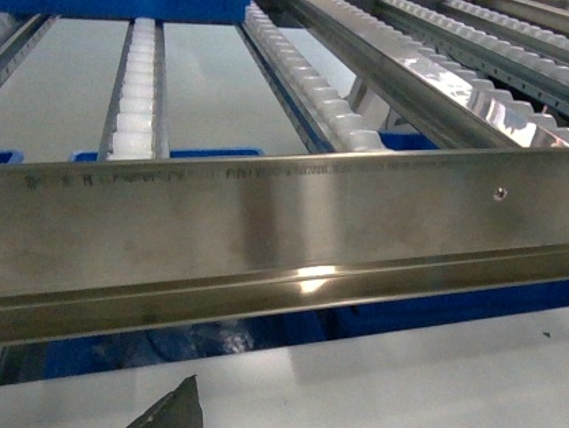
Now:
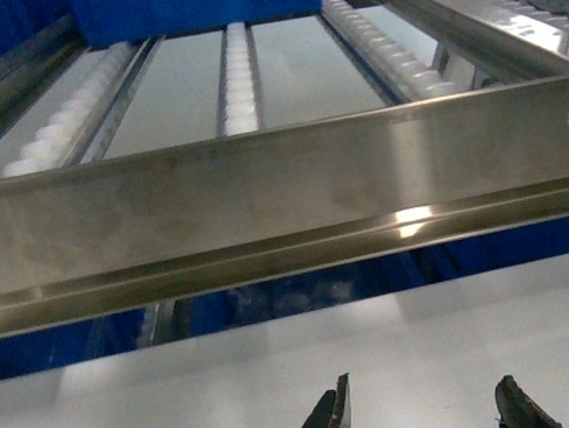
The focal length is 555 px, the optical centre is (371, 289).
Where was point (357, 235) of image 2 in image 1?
[253, 285]
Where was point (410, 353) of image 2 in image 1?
[299, 419]
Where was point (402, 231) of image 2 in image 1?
[304, 285]
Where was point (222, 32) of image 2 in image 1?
[129, 23]
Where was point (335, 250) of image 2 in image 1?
[227, 302]
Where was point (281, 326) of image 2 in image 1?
[153, 374]
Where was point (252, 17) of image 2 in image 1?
[165, 15]
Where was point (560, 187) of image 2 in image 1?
[476, 260]
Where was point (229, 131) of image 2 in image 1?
[116, 147]
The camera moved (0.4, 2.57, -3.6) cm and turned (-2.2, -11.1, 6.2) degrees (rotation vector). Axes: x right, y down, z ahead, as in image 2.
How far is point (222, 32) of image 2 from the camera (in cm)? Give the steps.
Same point in image 1: (129, 23)
Lens distortion: small
Corrected for the turn = (129, 23) rotated by (2.2, 11.1, -6.2) degrees = (219, 36)
Disparity in y = 36 - 32 = 4 px, too small to triangulate
Depth ≈ 71.4 cm
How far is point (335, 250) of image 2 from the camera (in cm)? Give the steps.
Same point in image 1: (227, 302)
Lens distortion: small
Corrected for the turn = (227, 302) rotated by (2.2, 11.1, -6.2) degrees = (338, 290)
Disparity in y = 290 - 250 = 40 px
Pixels from centre = 290 - 289 = 1 px
Depth = (focal length * move down - pixels from centre * move ahead) / disparity = (555 * 2.57 - 1 * (-3.6)) / 40 = (1426.35 - (-3.6)) / 40 = 1429.95 / 40 = 35.7 cm
